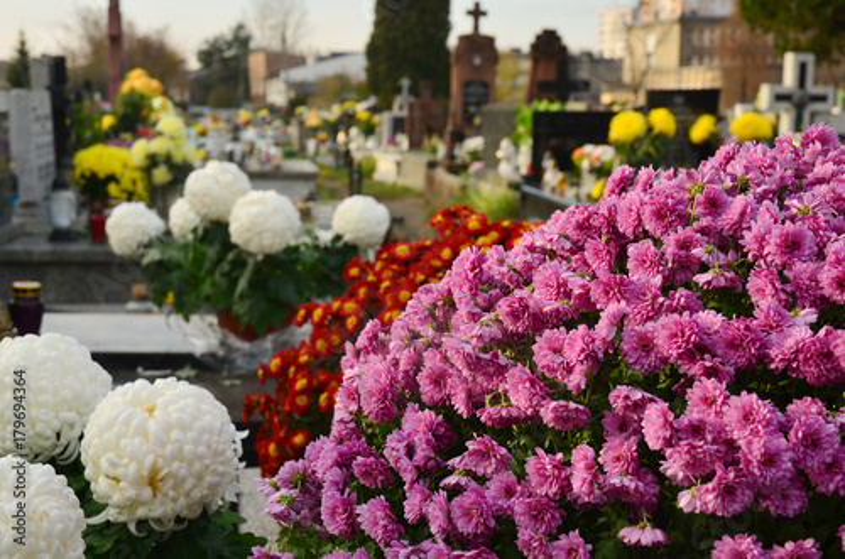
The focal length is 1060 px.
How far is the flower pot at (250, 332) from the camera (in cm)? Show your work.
Edges: (217, 321), (295, 316)
True size ≈ 37.3 cm
Size in the image = √((295 − 217)² + (321 − 316)²) = 78 px
Depth = focal length × true size ÷ size in the image = 1060 × 37.3 ÷ 78 = 506.9 cm
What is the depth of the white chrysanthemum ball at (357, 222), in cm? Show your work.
Edges: (331, 222), (390, 222)
True size ≈ 27.3 cm
Size in the image = 390 − 331 = 59 px
Depth = focal length × true size ÷ size in the image = 1060 × 27.3 ÷ 59 = 490.5 cm
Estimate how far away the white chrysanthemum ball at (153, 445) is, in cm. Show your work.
Edges: (79, 450), (242, 450)
True size ≈ 29.4 cm
Size in the image = 242 − 79 = 163 px
Depth = focal length × true size ÷ size in the image = 1060 × 29.4 ÷ 163 = 191.2 cm
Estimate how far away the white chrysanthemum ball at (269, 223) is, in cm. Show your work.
Edges: (228, 223), (301, 223)
True size ≈ 31.6 cm
Size in the image = 301 − 228 = 73 px
Depth = focal length × true size ÷ size in the image = 1060 × 31.6 ÷ 73 = 458.8 cm
